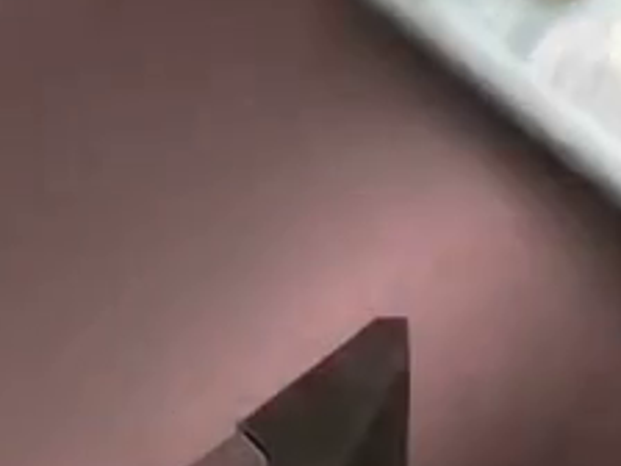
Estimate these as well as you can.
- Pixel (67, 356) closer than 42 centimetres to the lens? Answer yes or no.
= yes
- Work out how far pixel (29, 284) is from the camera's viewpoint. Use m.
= 0.250
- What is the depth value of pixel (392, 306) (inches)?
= 8.8
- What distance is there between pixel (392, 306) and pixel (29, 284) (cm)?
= 9.7
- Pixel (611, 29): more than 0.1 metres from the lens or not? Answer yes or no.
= yes
